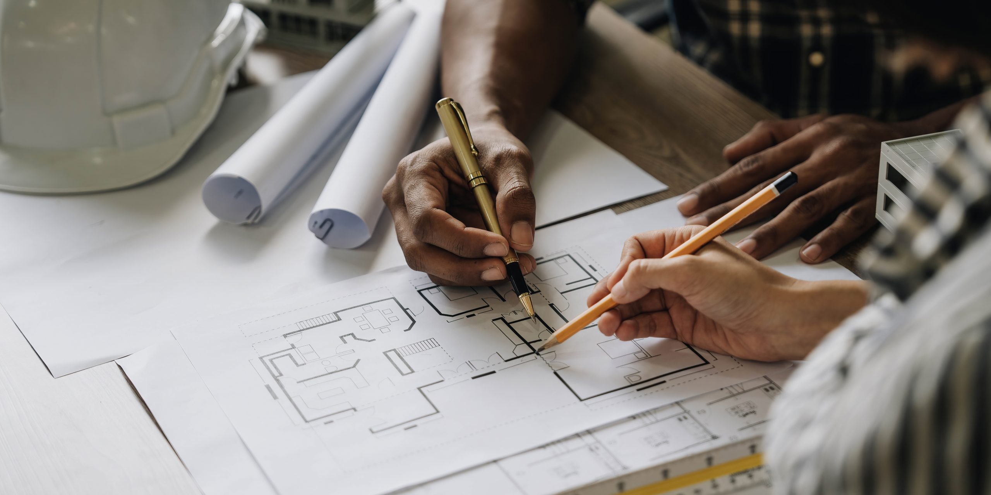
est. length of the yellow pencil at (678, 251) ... 6.9 inches.
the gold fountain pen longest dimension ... 5.8 inches.
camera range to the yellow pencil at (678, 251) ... 23.3 inches.
